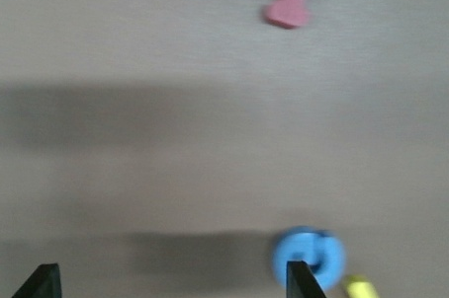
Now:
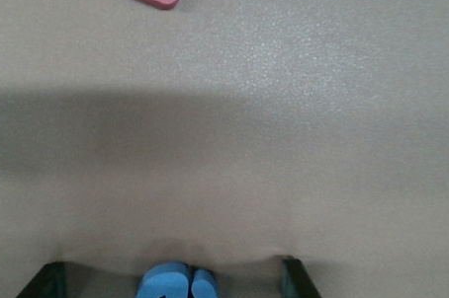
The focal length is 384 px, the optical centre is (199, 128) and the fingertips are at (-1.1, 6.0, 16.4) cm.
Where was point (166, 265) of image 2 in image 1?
[297, 229]
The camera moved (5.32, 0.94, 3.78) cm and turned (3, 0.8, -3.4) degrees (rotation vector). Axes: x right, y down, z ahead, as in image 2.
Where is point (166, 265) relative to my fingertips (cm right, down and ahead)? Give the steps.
Match in image 1: (297, 229)
Lens distortion: small
With the camera's turn undone = (297, 229) rotated by (-3, -0.8, 3.4) degrees = (286, 256)
Disparity in x = 286 - 166 = 120 px
Pixels from centre = 286 - 199 = 87 px
Depth = (focal length * move right - pixels from centre * move ahead) / disparity = (384 * 5.32 - 87 * 3.78) / 120 = (2042.88 - 328.86) / 120 = 1714.02 / 120 = 14.3 cm
Right of the camera = (x - centre x) * depth / focal length = (166 - 199) * 14.3 / 384 = -1.2 cm
Down from the camera = (y - centre y) * depth / focal length = (265 - 128) * 14.3 / 384 = 5.1 cm
From the fingertips = (right, down, depth) - fingertips = (-1.2, 5.1, 14.3) - (-1.1, 6.0, 16.4) = (-0.1, -0.9, -2.1) cm
Between the fingers? maybe
